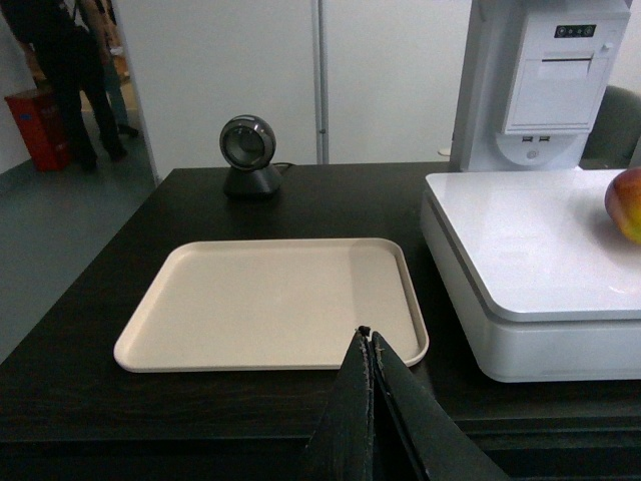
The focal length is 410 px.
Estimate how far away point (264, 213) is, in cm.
65.5
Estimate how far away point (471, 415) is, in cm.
33.1
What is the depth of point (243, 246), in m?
0.56
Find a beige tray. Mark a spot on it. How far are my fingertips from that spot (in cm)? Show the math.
Where the fingertips would meet: pixel (366, 340), depth ~ 10.0 cm
Beige tray: pixel (243, 305), depth ~ 45.7 cm
Ahead = object depth - fingertip depth = 45.7 - 10.0 = 35.7 cm
Right of the fingertips ~ -10.7 cm
Down from the fingertips ~ 4.1 cm
Total distance = sqrt(ahead**2 + right**2 + down**2) = sqrt(35.7**2 + (-10.7)**2 + 4.1**2) = 37.5 cm
